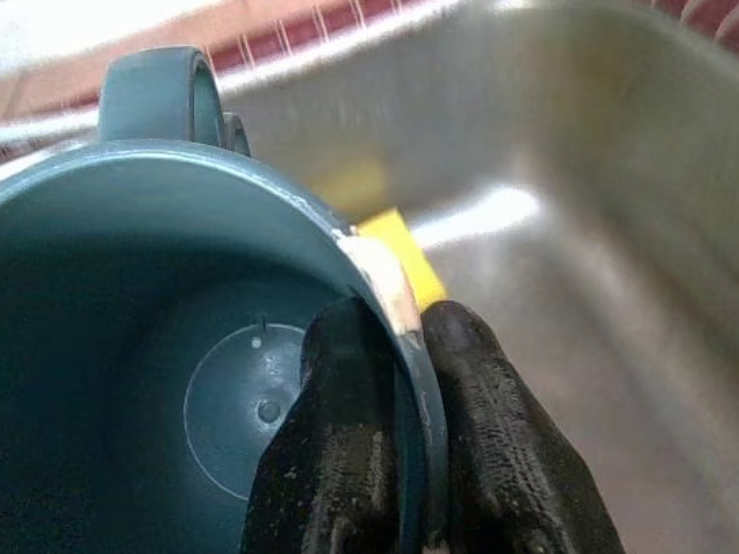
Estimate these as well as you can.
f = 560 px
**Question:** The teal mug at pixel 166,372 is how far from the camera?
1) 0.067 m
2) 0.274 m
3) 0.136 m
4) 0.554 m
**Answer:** 3)

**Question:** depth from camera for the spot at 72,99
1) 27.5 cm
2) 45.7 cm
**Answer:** 1)

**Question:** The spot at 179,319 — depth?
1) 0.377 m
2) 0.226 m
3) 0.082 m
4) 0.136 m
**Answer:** 4)

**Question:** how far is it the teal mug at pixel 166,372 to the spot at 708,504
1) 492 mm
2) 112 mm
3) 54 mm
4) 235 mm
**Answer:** 4)

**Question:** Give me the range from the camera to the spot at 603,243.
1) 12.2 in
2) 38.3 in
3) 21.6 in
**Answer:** 1)

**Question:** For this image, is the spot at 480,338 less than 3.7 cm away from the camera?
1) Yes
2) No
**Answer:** 2)

